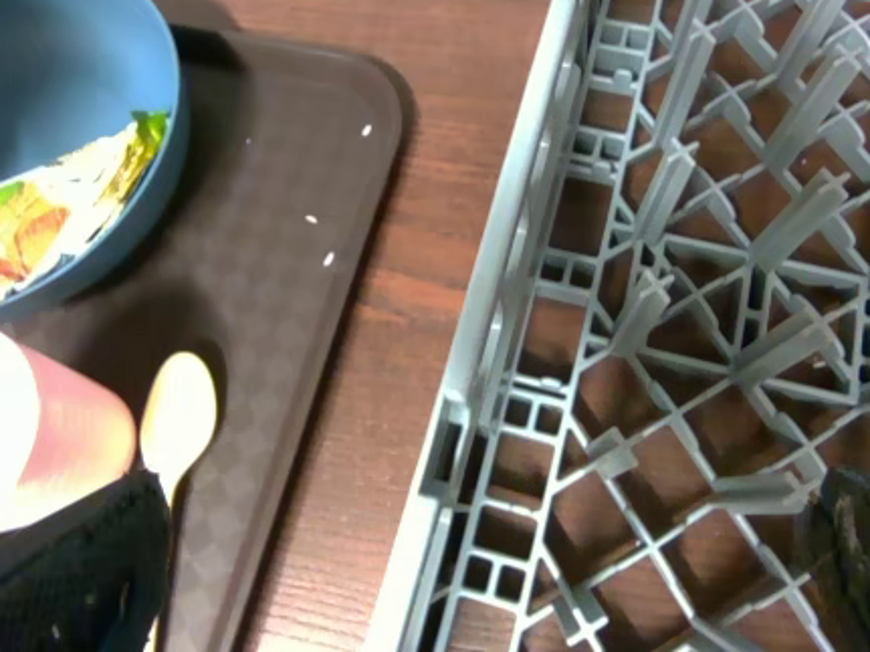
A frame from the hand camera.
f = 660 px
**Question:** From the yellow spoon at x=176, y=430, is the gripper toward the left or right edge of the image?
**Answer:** right

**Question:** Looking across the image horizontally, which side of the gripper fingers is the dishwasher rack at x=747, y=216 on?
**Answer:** right

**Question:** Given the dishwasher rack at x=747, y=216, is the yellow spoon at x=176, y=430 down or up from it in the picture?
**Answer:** down

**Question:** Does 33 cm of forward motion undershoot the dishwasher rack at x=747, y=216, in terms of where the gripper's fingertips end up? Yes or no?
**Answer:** no

